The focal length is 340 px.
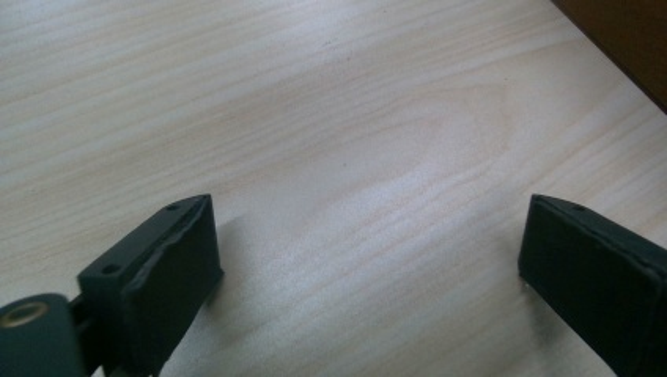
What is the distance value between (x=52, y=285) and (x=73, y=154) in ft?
0.146

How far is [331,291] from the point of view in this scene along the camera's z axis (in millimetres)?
98

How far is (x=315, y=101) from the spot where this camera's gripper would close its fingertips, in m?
0.044

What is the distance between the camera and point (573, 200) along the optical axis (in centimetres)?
10.8

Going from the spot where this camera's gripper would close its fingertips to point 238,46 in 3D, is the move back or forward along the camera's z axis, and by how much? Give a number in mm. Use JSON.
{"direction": "forward", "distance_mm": 22}

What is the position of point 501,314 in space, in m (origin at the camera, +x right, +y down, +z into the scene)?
(0.047, 0.035, 0.095)

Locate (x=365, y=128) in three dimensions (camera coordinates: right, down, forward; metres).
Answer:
(0.011, -0.021, 0.120)

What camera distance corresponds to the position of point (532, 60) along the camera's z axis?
131 mm

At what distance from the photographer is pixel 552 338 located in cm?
9.2

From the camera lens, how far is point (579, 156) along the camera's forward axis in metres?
0.114

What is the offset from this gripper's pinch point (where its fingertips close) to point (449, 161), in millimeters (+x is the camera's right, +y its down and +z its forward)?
(29, -17, 1)

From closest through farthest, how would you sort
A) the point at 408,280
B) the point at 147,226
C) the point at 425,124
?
the point at 147,226
the point at 408,280
the point at 425,124

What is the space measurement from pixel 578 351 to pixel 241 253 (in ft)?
0.302

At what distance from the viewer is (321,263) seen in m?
0.101

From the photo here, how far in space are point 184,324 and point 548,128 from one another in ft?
0.418

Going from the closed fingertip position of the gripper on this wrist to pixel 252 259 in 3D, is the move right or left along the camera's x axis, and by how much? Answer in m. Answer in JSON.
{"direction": "left", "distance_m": 0.034}

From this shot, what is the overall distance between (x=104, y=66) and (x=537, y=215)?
15.7 cm

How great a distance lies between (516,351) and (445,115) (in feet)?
0.252

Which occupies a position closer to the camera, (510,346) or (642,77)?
(510,346)

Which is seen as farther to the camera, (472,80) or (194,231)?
(472,80)

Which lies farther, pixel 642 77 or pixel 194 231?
pixel 642 77

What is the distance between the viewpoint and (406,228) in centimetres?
10.5

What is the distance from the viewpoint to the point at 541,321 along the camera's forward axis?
0.309ft

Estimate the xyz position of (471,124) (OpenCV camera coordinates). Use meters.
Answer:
(0.048, -0.023, 0.120)

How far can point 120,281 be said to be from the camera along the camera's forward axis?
58 millimetres

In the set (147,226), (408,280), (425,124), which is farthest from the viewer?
(425,124)

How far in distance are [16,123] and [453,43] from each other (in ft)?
0.546
